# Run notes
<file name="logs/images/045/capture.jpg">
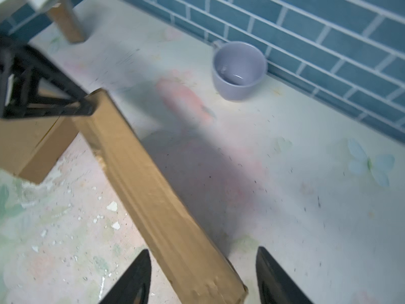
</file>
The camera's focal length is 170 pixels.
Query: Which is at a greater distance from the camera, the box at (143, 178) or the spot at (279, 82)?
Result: Ranking the box at (143, 178) and the spot at (279, 82) by depth, the farther comes out as the spot at (279, 82).
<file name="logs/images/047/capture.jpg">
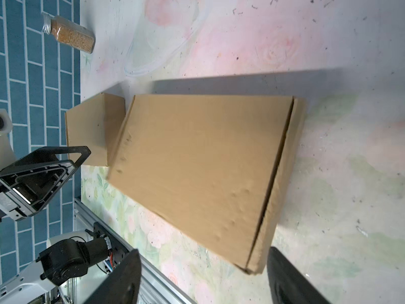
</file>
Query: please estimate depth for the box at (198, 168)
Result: Along the camera's viewing axis, the box at (198, 168) is 21.0 centimeters out.
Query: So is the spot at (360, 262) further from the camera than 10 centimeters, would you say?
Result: Yes
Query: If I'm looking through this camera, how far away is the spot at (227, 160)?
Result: Looking through the camera, the spot at (227, 160) is about 19.0 centimeters away.
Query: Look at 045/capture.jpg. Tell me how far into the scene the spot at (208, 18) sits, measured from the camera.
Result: Looking through the camera, the spot at (208, 18) is about 48.7 centimeters away.
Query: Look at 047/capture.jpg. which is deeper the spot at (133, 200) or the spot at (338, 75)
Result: Between the spot at (133, 200) and the spot at (338, 75), the more distant from the lens is the spot at (133, 200).
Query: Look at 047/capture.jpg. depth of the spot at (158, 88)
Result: From where the picture was taken, the spot at (158, 88) is about 36.2 centimeters away.
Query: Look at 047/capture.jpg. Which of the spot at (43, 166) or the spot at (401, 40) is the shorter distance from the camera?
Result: Of the spot at (401, 40) and the spot at (43, 166), the one nearer the lens is the spot at (401, 40).
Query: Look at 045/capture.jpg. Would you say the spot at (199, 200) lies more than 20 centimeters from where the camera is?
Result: Yes
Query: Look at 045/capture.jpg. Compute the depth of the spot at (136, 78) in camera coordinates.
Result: The picture puts the spot at (136, 78) at a depth of 45.3 centimeters.
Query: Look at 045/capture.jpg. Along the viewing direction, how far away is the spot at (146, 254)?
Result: The spot at (146, 254) sits 8.6 centimeters from the camera.
